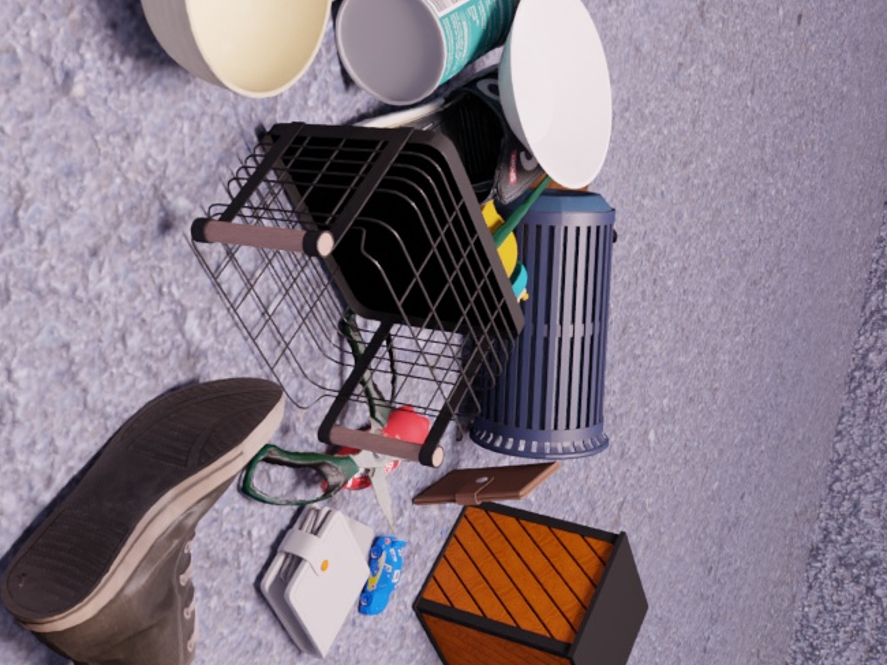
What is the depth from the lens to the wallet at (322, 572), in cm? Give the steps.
Edge pixels: (359, 521), (293, 643)
Actual size across the view ≈ 11.6 cm
Size in pixels = √((359 − 293)² + (643 − 521)²) = 139 px
Focal length ≈ 1250 px
Depth = focal length × actual size / size in pixels = 1250 × 11.6 / 139 = 104.3 cm
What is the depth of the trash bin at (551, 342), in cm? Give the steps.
Edge pixels: (551, 190), (541, 460)
Actual size across the view ≈ 26.7 cm
Size in pixels = √((551 − 541)² + (460 − 190)²) = 270 px
Depth = focal length × actual size / size in pixels = 1250 × 26.7 / 270 = 123.6 cm
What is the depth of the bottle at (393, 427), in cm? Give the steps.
Edge pixels: (346, 484), (430, 428)
Actual size across the view ≈ 8.8 cm
Size in pixels = √((430 − 346)² + (484 − 428)²) = 101 px
Depth = focal length × actual size / size in pixels = 1250 × 8.8 / 101 = 108.9 cm
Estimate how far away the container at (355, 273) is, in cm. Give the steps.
Edge pixels: (259, 137), (447, 452)
Actual size across the view ≈ 26.8 cm
Size in pixels = √((447 − 259)² + (452 − 137)²) = 367 px
Depth = focal length × actual size / size in pixels = 1250 × 26.8 / 367 = 91.3 cm
